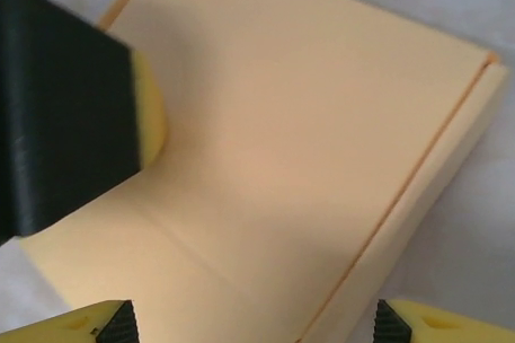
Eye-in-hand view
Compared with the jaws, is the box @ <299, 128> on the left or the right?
Right
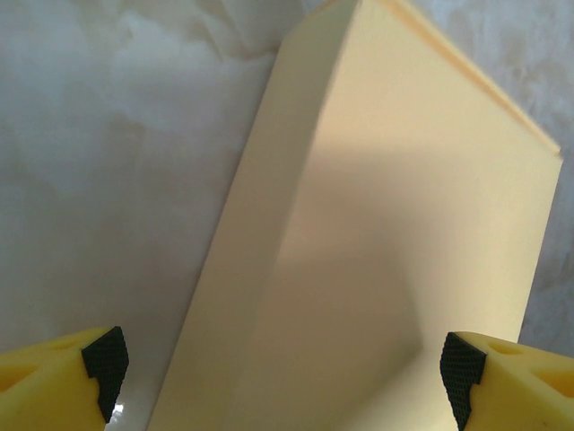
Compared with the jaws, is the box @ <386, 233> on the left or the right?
Right
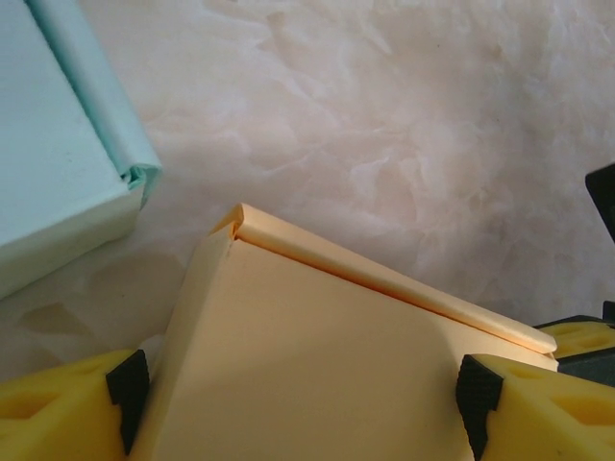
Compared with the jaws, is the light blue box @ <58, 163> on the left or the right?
Left
